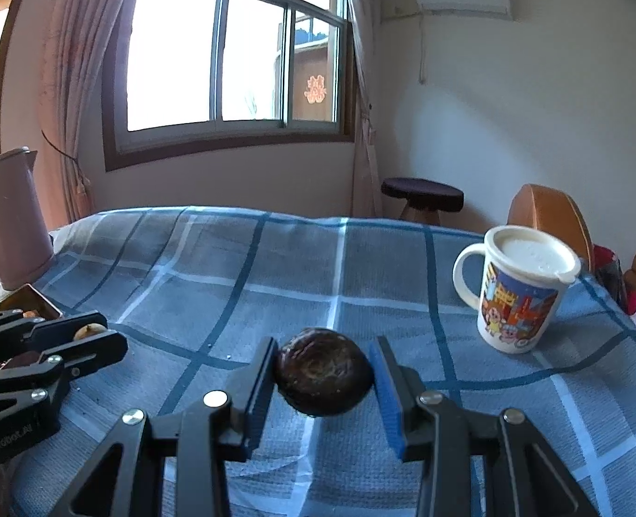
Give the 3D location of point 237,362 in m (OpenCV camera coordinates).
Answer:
(-0.065, 0.083, 0.212)

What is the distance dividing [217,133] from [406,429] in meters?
1.581

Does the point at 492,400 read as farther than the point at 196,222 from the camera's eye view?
No

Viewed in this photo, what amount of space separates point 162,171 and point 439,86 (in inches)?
83.77

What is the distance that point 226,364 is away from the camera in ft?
0.685

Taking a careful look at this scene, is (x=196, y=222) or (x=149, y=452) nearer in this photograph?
(x=149, y=452)

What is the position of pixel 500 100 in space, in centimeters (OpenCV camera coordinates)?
(139.6, -123.7, 161.7)

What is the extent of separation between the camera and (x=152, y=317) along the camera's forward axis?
0.245m

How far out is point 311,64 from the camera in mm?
1786

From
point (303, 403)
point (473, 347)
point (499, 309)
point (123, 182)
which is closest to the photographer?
point (303, 403)

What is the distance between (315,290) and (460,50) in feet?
8.084

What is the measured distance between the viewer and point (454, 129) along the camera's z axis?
196.4 cm

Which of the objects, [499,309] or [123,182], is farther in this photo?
[123,182]

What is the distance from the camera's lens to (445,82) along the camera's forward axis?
1840 millimetres

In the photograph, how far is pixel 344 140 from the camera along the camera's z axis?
2.154 metres

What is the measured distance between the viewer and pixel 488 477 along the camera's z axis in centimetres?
5.1

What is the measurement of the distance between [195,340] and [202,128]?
1383 millimetres

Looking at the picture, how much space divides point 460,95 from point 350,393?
2.469 m

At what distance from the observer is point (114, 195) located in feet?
3.210

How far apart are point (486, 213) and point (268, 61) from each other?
6.497 ft

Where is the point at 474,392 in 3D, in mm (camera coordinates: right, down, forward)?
(122, 103, 180)

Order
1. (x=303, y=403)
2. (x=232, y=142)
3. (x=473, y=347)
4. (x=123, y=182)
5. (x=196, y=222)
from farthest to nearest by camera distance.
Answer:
(x=232, y=142), (x=123, y=182), (x=196, y=222), (x=473, y=347), (x=303, y=403)

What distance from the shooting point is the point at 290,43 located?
1.468m
